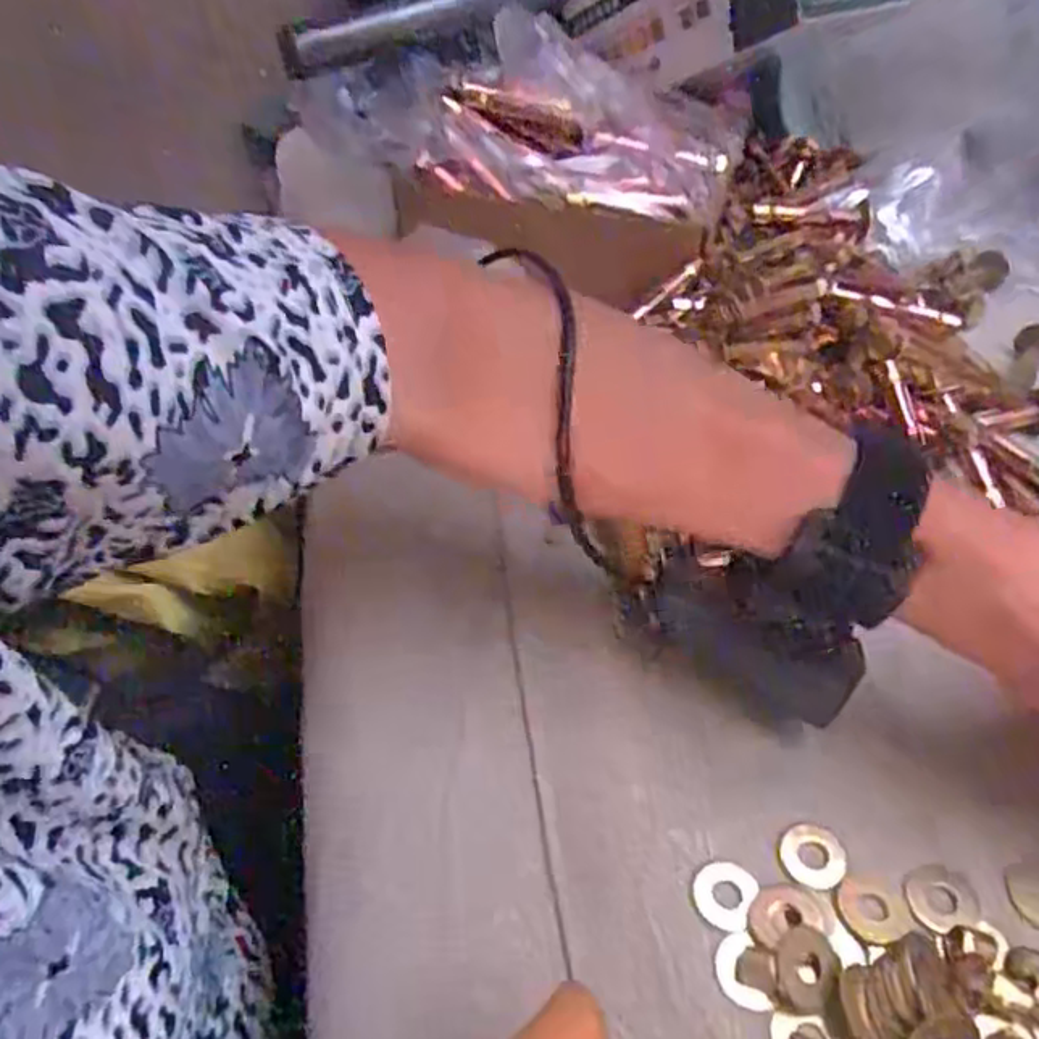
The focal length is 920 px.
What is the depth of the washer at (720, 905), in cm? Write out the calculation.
Edge pixels: (725, 861), (726, 933)
Real size ≈ 2.2 cm
Size in the image = √((726 − 725)² + (933 − 861)²) = 72 px
Distance = focal length × real size / size in the image = 920 × 2.2 / 72 = 28.1 cm
